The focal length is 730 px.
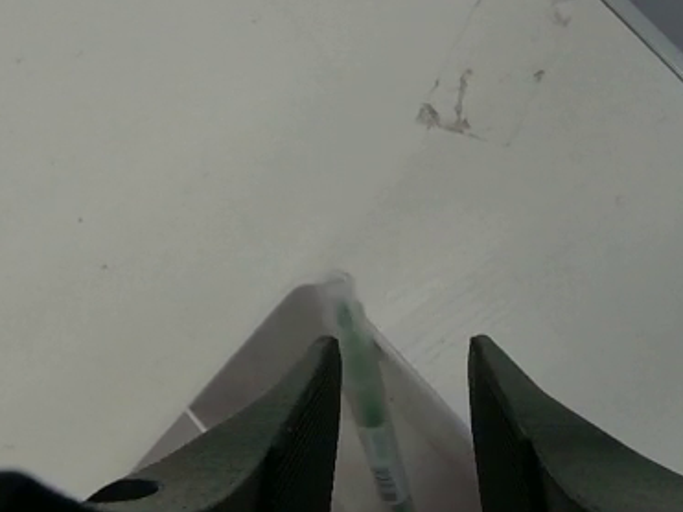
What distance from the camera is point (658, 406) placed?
0.288 m

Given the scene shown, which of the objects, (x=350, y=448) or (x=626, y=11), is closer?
(x=350, y=448)

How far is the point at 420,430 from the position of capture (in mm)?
293

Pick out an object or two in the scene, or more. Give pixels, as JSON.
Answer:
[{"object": "green pen", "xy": [374, 418]}]

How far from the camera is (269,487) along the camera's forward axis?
0.264ft

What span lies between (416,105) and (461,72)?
27 mm

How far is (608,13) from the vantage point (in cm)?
33.5

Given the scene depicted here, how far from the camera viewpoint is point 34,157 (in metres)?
0.340

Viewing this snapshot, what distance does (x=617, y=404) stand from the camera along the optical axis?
28.9cm

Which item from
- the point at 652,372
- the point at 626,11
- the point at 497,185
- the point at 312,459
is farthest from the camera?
the point at 626,11

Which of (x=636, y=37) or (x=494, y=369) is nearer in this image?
(x=494, y=369)

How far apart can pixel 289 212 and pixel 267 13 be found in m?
0.101

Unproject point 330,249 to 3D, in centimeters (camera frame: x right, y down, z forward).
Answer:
(-0.4, -0.3, 31.7)

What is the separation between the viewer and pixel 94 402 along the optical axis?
1.014ft

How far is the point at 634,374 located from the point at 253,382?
17.8 centimetres

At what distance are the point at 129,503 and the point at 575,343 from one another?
0.255 metres

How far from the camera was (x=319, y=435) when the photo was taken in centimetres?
11.6

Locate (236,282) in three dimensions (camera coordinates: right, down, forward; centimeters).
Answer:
(-4.4, 1.1, 31.7)
